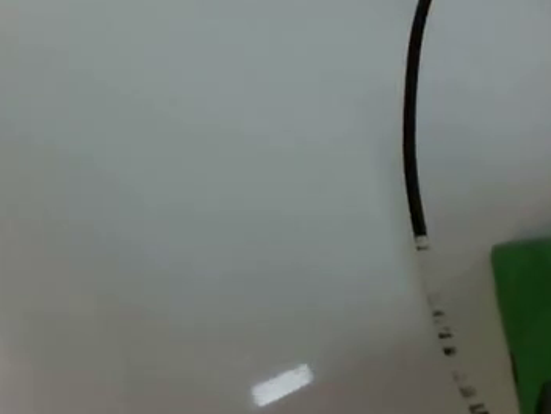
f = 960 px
Query: Camera-to-spot at <168, 237> range, in metres? Tell me briefly.
Result: Depth: 0.150m.
Query: Estimate the distance from the camera to the spot at <450, 294>. Answer in metres. Tell me briefly.
Result: Roughly 0.160m from the viewpoint.
Query: Tell me how far into the scene the spot at <503, 356> sits, measured from the camera. Answer in metres. Tell me briefly.
Result: Around 0.160m.
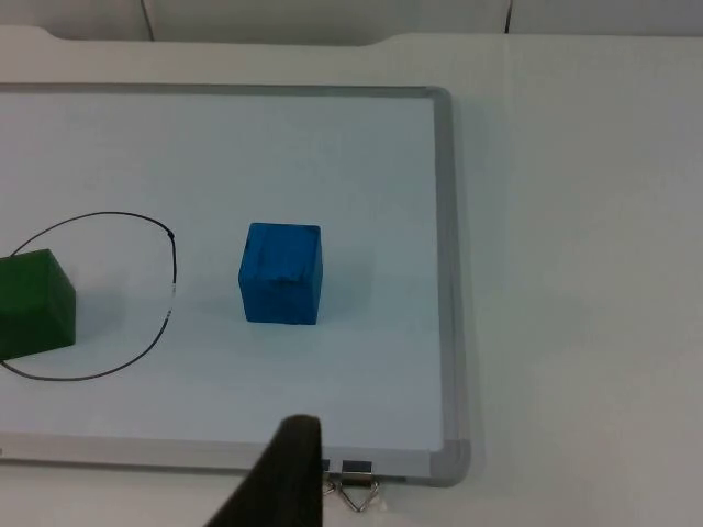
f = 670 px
Query: Camera-to-spot at <319, 463> range, in metres? Tell me briefly.
Result: Depth: 0.101m.
Query: Estimate the distance from the camera to the spot at <531, 236>. Answer in metres. Tell me briefly.
Result: Roughly 0.521m from the viewpoint.
Query: Tell me how far into the scene the spot at <567, 387> sits, measured from the camera. Answer in metres. Tell me briefly.
Result: Around 0.436m.
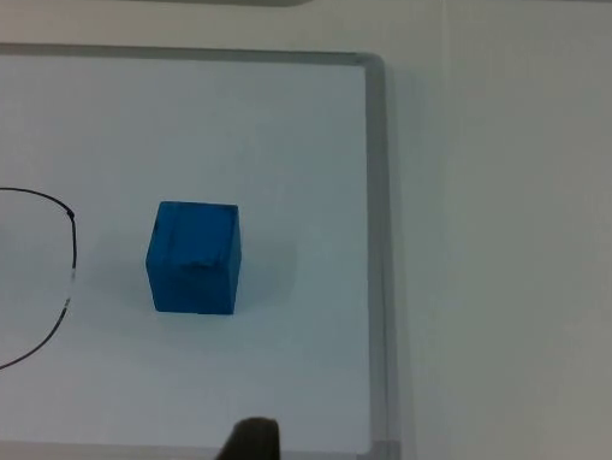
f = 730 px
Query: Camera-to-spot at <60, 334> range, in metres? Tell me briefly.
Result: Depth: 0.454m.
Query: Estimate the distance from the camera to the spot at <405, 62>. Answer in metres. Tell me briefly.
Result: Roughly 0.653m from the viewpoint.
Query: Tell me how far into the scene the spot at <123, 311> sits, measured from the camera. Answer in metres. Tell me briefly.
Result: Around 0.465m.
